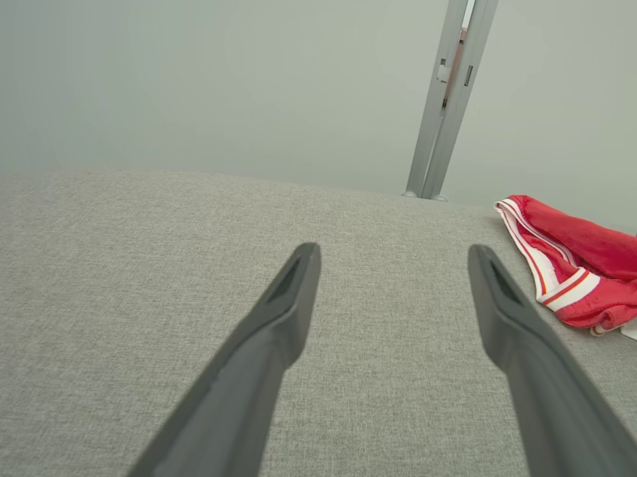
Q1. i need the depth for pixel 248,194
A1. 40.4 cm.

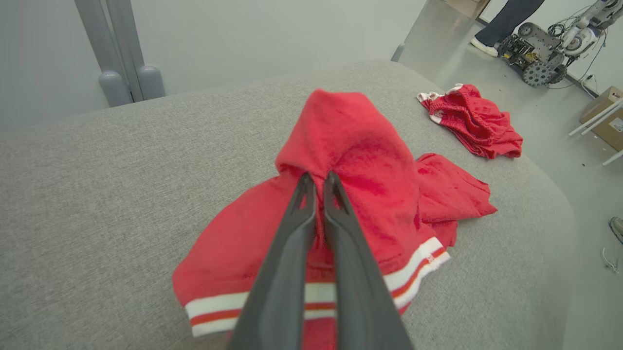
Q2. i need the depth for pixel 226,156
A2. 22.8 cm.

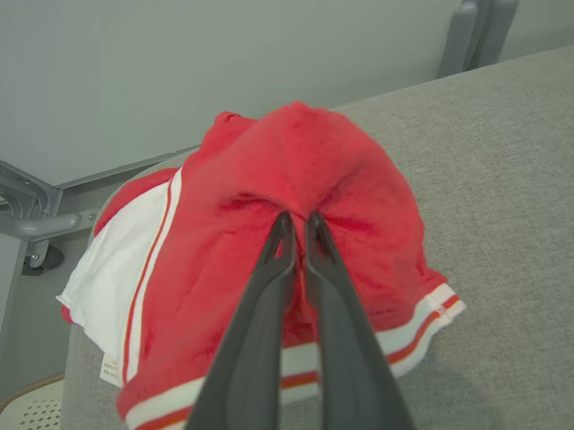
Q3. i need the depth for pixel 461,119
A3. 22.7 cm.

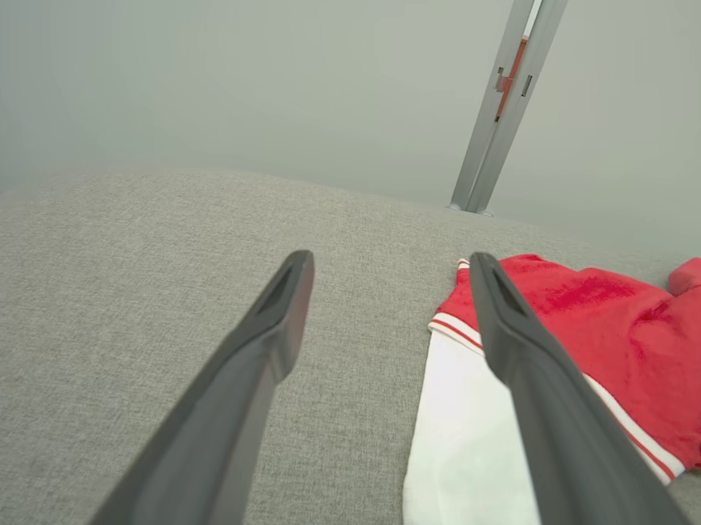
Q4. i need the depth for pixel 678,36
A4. 55.4 cm.

